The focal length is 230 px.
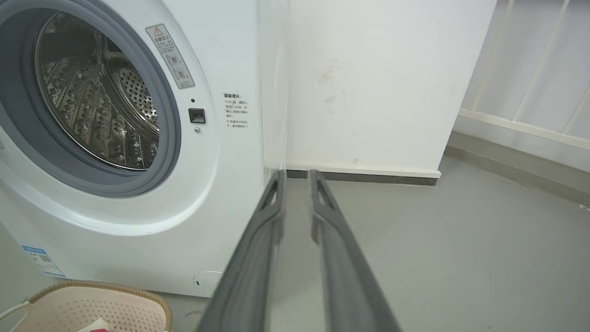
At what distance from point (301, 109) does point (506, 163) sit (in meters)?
1.10

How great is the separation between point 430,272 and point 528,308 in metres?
0.24

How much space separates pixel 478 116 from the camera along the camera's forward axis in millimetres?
1326

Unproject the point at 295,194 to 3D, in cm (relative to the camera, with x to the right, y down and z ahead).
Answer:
(0.6, 13.5, 97.9)

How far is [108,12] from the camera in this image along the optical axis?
0.28 m

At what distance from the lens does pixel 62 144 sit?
17.86 inches

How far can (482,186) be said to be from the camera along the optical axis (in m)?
1.04

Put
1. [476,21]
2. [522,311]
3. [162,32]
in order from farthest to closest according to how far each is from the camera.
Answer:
[476,21]
[522,311]
[162,32]

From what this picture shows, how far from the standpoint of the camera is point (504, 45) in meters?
1.15

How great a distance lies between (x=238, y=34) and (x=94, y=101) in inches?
24.37

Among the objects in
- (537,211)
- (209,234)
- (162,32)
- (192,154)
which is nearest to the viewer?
(162,32)

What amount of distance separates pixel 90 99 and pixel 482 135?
6.212 ft

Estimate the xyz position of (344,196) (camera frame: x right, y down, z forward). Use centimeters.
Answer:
(21.5, 14.3, 96.7)

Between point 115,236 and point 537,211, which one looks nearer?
point 115,236

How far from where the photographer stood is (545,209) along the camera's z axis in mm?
894

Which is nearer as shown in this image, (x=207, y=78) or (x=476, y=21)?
(x=207, y=78)

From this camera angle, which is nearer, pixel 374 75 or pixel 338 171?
pixel 374 75

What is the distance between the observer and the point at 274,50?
0.39 meters

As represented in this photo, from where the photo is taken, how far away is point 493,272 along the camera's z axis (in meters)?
0.65

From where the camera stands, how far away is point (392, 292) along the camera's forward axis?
1.953 feet

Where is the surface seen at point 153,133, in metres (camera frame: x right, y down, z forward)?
(-0.426, -0.089, 0.683)

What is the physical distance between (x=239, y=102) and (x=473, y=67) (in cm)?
92.6

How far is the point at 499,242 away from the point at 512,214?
0.23 m
